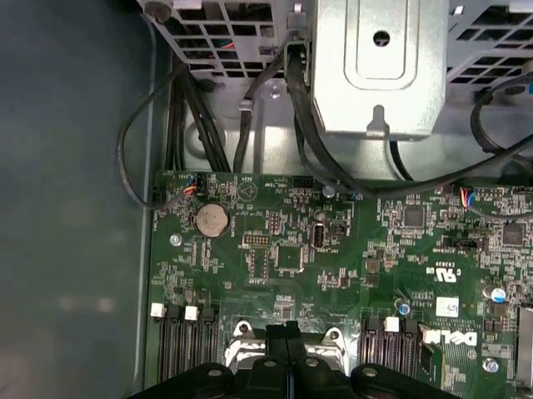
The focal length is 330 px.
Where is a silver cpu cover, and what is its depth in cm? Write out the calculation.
Position in the image: (378, 66)
Edge pixels: (311, 66), (444, 70)
Apparent size = sqrt((444 - 311)^2 + (70 - 66)^2) = 133 px
Physical size ≈ 4.9 cm
Distance = focal length * physical size / apparent size = 330 * 4.9 / 133 = 12.2 cm
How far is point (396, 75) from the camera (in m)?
0.12
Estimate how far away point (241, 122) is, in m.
0.22
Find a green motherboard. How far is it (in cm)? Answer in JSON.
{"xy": [422, 282], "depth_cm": 19.8}
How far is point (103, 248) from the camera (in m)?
0.16
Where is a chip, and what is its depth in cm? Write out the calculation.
Position in the image: (513, 232)
Edge pixels: (512, 244), (513, 222)
Apparent size = sqrt((513 - 512)^2 + (244 - 222)^2) = 22 px
Physical size ≈ 1.3 cm
Distance = focal length * physical size / apparent size = 330 * 1.3 / 22 = 19.5 cm
